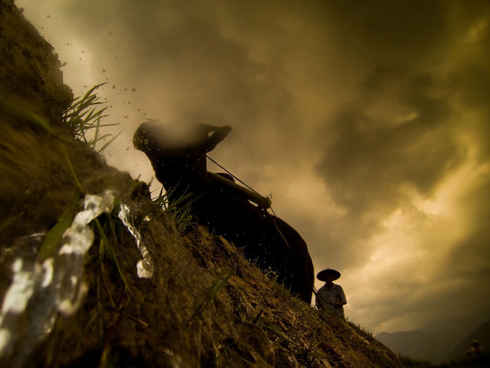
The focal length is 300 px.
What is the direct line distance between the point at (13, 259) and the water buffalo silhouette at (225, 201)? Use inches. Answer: 83.9 in
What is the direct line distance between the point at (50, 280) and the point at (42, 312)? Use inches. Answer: 3.0 in
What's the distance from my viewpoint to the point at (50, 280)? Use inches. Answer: 29.8 in
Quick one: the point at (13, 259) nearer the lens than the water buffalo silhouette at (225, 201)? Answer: Yes
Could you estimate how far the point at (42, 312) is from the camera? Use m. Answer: 0.734 m
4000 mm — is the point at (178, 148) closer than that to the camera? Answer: Yes
